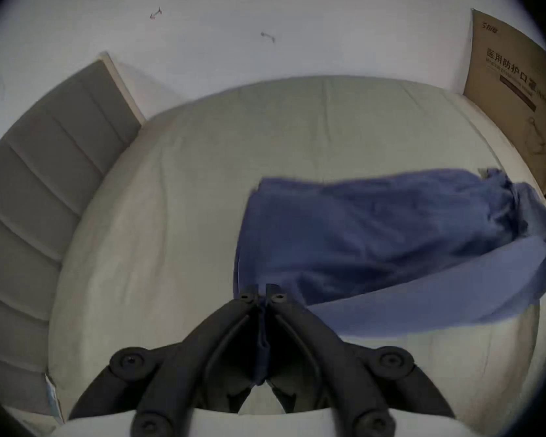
depth reading for the shirt at pixel (371,241) - 7 inches.
the point at (236,162) depth value - 12 inches.
farthest of the point at (117,280) and the point at (359,249) - The point at (117,280).
less depth (the point at (115,217) vs the point at (366,214)) - The point at (366,214).
measured depth of the point at (294,94) - 17 inches.
the point at (209,86) depth (from camera) - 22 inches.
